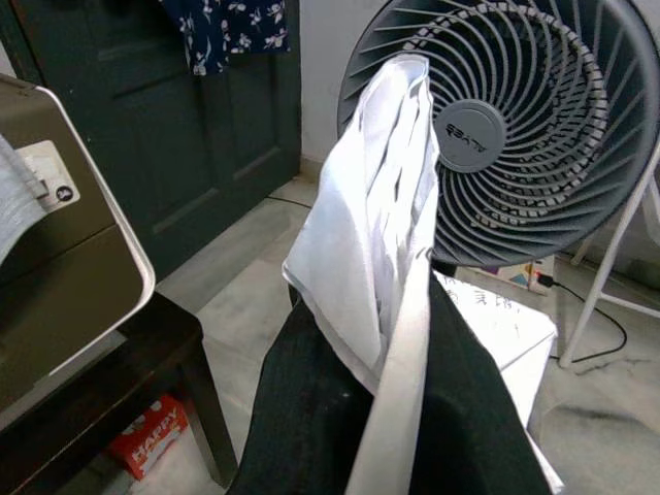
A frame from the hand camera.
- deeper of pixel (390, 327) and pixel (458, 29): pixel (458, 29)
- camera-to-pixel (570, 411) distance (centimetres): 88
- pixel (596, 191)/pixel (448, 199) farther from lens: pixel (448, 199)
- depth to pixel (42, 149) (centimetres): 31
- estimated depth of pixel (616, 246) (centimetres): 90
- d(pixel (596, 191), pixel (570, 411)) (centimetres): 74
